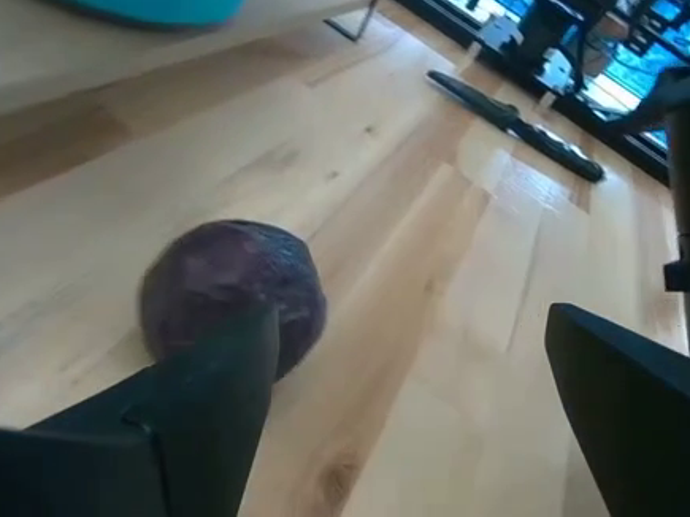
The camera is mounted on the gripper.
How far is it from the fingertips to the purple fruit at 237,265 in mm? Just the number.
78
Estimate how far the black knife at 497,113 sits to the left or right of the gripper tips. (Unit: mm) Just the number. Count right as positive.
106
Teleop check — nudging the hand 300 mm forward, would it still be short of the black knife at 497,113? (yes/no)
yes
